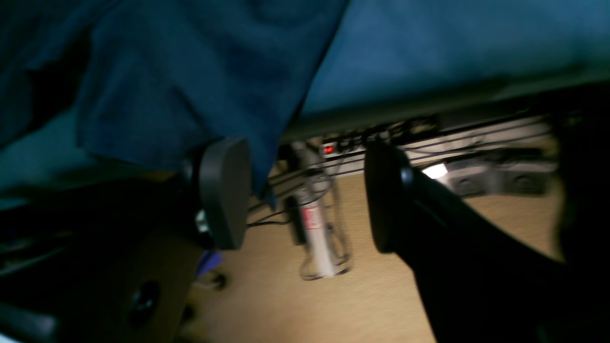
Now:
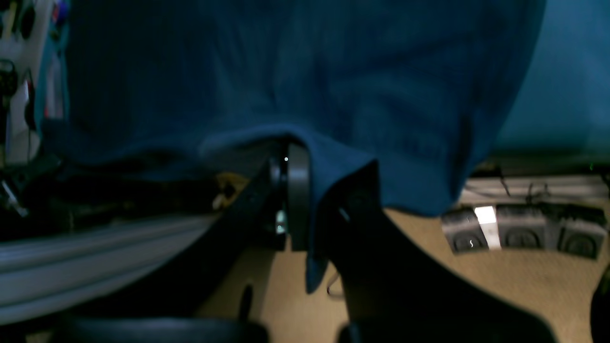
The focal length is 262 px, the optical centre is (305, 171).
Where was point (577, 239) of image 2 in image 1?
[521, 180]
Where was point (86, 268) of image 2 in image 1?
out of view
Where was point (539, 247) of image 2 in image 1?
[483, 193]
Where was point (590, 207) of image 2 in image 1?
[527, 148]
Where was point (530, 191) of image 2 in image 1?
[470, 143]
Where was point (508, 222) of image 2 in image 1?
[456, 174]
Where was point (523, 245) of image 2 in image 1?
[472, 194]
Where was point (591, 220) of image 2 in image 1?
[532, 159]
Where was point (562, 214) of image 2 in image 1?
[502, 159]
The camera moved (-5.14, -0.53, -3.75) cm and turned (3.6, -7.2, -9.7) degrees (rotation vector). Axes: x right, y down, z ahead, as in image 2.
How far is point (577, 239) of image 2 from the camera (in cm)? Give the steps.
Match in image 1: (521, 180)
Lens distortion: small
With the camera's turn undone = (521, 180) rotated by (-3.6, 7.2, 9.7) degrees = (578, 243)
Disparity in y = 243 − 239 = 4 px, too small to triangulate
Depth by eye ≈ 61.5 cm
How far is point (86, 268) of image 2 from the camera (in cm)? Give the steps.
Match in image 1: out of view, so can't triangulate
Depth by eye ≈ 26.9 cm
